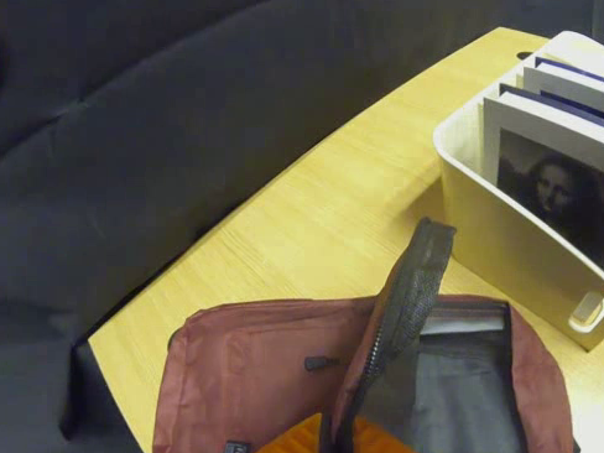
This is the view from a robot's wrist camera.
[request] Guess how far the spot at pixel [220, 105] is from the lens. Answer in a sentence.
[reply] The depth is 45.9 cm.
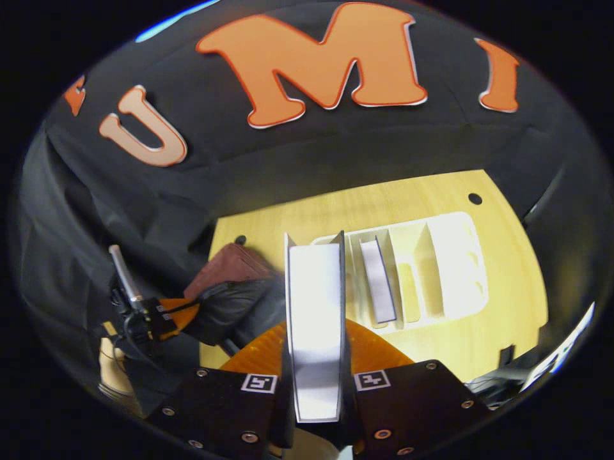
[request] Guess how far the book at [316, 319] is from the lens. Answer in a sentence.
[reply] The depth is 12.0 cm.
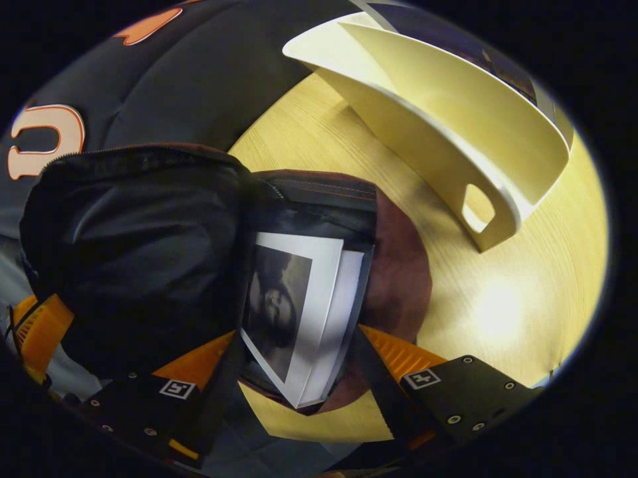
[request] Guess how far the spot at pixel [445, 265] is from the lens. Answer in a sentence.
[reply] The depth is 22.2 cm.
